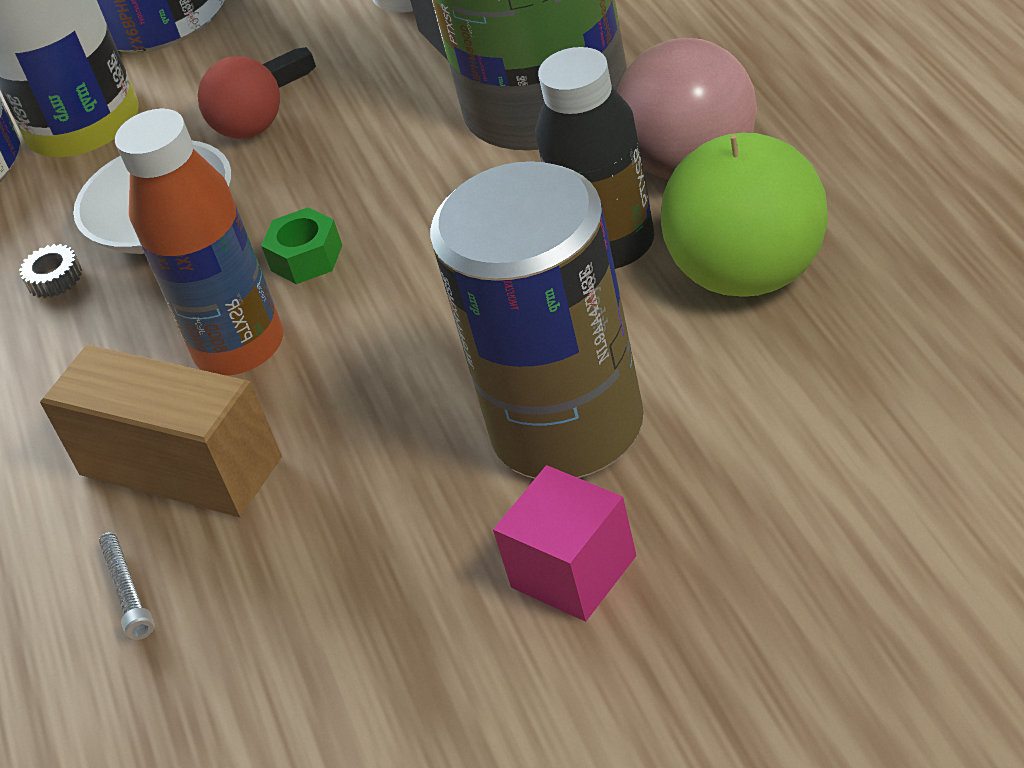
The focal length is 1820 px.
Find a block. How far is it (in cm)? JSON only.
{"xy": [163, 429], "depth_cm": 74.8}
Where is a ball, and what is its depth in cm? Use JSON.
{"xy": [238, 97], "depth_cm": 93.4}
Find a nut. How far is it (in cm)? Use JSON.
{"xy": [302, 245], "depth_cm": 86.6}
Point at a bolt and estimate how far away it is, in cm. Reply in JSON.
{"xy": [126, 590], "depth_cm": 74.5}
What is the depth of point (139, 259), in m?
0.911
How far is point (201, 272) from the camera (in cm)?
79.3
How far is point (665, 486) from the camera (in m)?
0.740
